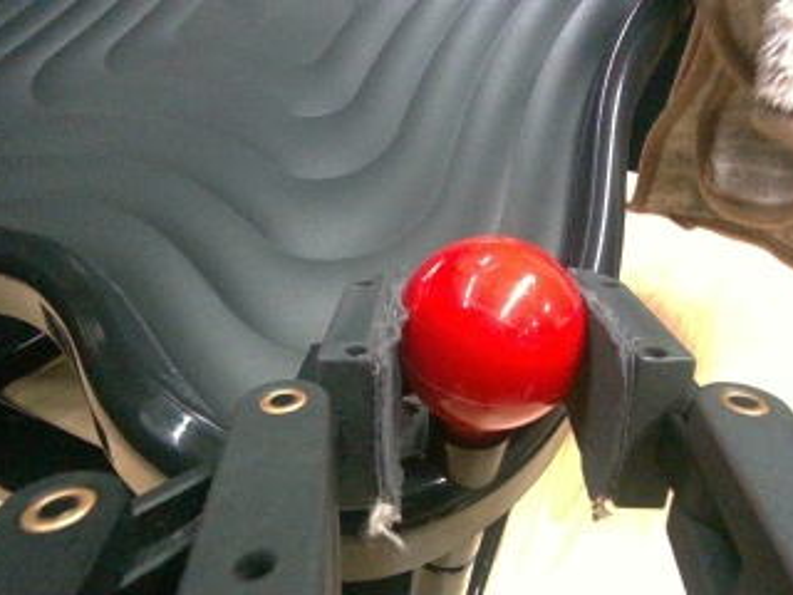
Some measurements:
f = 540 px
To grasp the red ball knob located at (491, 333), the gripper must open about 1.2 inches.
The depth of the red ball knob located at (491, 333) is 3.4 inches.
